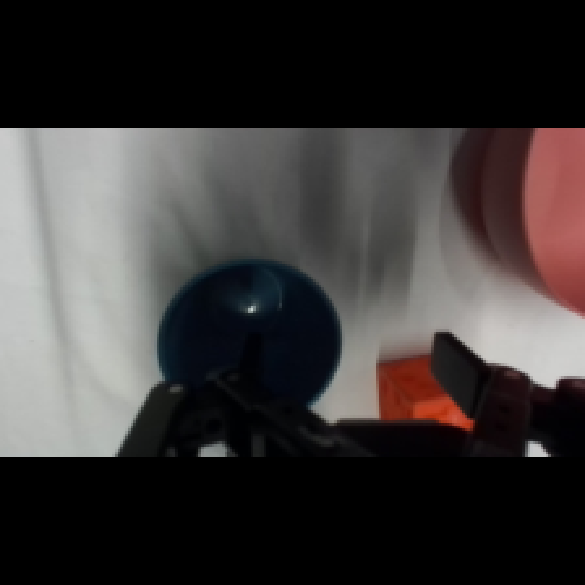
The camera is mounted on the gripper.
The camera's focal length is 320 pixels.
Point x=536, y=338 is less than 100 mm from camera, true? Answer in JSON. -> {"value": false}
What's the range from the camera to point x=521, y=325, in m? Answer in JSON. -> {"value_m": 0.244}
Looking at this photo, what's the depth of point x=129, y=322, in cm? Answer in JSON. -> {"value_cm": 20.3}
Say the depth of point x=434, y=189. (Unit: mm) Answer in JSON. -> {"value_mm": 209}
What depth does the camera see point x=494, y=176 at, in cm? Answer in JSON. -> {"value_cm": 17.4}
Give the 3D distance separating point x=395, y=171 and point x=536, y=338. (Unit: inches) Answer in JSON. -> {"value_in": 6.9}
